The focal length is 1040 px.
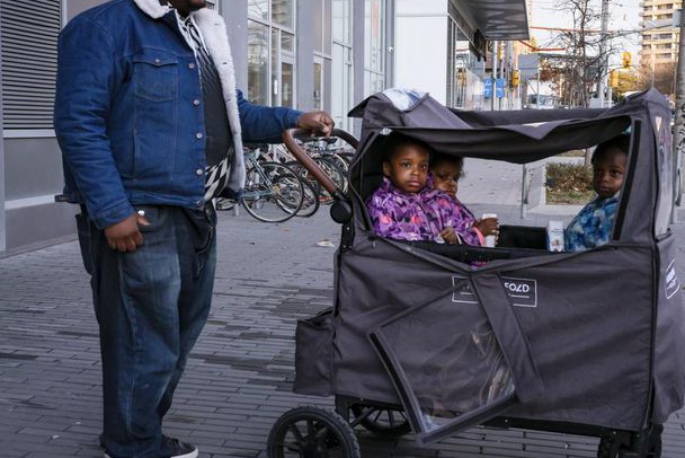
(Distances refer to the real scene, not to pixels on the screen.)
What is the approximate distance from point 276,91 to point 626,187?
50.1 feet

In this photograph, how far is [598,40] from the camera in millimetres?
27593

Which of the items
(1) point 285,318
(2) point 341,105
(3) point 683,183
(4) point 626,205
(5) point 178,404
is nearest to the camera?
(4) point 626,205

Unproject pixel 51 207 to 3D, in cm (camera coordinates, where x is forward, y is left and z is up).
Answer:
(1077, 302, 23)

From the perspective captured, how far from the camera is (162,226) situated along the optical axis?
149 inches

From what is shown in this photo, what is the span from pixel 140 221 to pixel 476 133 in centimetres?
125

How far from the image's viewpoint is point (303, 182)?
14.1m

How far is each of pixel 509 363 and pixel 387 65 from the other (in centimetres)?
2669

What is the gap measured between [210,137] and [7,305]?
4.13m

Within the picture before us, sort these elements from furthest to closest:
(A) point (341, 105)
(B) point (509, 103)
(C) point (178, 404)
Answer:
(B) point (509, 103), (A) point (341, 105), (C) point (178, 404)

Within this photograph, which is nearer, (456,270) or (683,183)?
(456,270)

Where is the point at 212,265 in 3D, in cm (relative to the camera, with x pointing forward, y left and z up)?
(418, 52, -15)

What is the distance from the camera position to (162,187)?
3.76 metres

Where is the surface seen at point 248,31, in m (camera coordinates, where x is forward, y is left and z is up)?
(16.61, 1.50, 3.16)

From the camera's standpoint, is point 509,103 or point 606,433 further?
point 509,103

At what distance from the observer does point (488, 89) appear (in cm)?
4866

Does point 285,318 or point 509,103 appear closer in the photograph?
point 285,318

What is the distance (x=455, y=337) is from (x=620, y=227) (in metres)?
0.69

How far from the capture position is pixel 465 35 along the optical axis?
49466 mm

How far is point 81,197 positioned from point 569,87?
2945 centimetres

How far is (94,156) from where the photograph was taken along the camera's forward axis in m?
3.59

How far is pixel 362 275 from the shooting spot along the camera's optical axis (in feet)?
12.7

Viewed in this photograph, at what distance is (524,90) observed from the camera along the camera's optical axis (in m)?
62.6
